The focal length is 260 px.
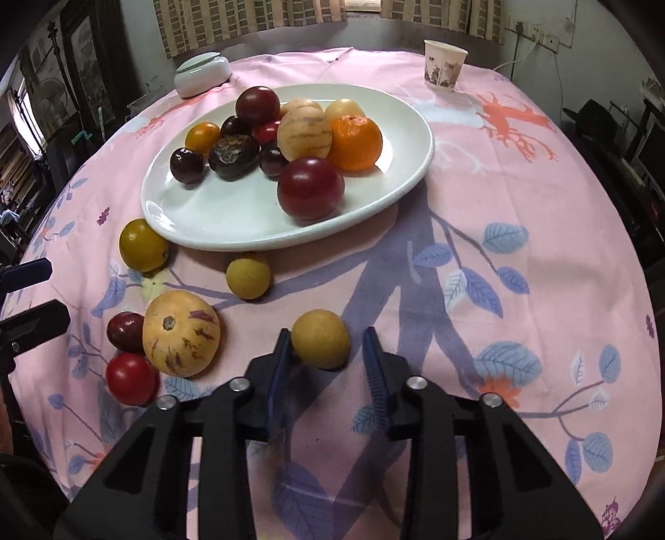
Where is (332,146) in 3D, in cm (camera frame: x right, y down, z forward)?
(0.2, -9.0, 16.8)

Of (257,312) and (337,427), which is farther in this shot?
(257,312)

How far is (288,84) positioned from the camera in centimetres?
35.4

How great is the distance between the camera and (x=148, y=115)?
39.4 cm

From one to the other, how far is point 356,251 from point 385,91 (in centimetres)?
30.4

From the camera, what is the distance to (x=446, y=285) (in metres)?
0.135

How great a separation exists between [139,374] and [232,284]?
0.250 ft

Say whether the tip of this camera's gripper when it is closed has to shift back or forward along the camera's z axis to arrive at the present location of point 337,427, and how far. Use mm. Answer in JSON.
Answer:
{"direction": "back", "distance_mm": 25}

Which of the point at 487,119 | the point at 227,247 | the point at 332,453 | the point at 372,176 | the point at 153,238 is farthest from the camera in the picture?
the point at 487,119

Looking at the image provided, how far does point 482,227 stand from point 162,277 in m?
0.229

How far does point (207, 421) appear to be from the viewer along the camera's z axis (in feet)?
0.190

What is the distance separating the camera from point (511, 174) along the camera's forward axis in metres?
0.180

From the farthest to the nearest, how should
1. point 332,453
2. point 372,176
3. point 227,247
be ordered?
point 372,176, point 227,247, point 332,453

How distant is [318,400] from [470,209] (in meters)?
0.161

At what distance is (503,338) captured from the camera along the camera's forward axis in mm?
113

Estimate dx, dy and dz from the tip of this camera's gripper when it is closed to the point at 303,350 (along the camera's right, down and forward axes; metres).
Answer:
(-0.013, 0.000, -0.017)

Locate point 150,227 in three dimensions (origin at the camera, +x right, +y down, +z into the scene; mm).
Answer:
(-126, -31, 146)

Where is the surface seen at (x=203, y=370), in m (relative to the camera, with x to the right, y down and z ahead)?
(-0.070, 0.055, 0.121)

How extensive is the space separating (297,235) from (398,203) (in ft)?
0.277

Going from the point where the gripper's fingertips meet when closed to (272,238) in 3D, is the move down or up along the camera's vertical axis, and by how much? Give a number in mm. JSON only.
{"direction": "up", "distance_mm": 53}

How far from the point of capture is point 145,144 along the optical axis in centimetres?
29.7

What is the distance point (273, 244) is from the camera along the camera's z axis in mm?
124

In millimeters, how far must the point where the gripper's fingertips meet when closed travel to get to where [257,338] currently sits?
40

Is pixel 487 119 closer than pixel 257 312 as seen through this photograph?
No

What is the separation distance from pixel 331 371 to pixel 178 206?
0.584 feet

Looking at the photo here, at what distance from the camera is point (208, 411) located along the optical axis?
0.062 m
